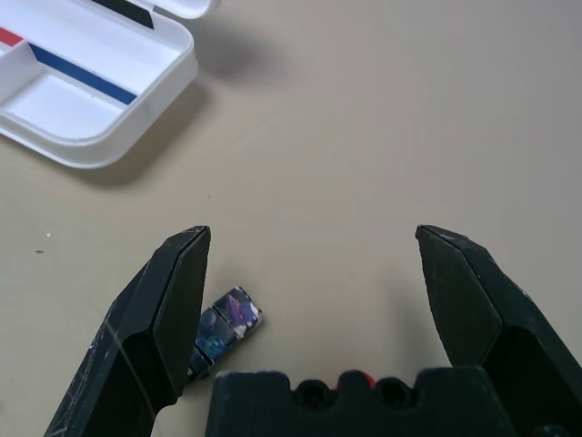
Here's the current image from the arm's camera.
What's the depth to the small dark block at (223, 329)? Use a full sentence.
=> The small dark block at (223, 329) is at a depth of 5.1 inches.
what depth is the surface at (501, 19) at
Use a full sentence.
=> The camera sees the surface at (501, 19) at a depth of 13.0 inches.
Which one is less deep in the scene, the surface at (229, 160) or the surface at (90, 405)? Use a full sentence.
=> Between the surface at (229, 160) and the surface at (90, 405), the one closer to the camera is the surface at (90, 405).
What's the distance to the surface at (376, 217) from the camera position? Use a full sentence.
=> The camera sees the surface at (376, 217) at a depth of 7.5 inches.
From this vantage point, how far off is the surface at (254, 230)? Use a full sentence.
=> Measured from the camera, the surface at (254, 230) is 6.7 inches away.
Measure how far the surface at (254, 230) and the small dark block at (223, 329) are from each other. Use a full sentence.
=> The surface at (254, 230) and the small dark block at (223, 329) sit about 2.1 inches from each other.
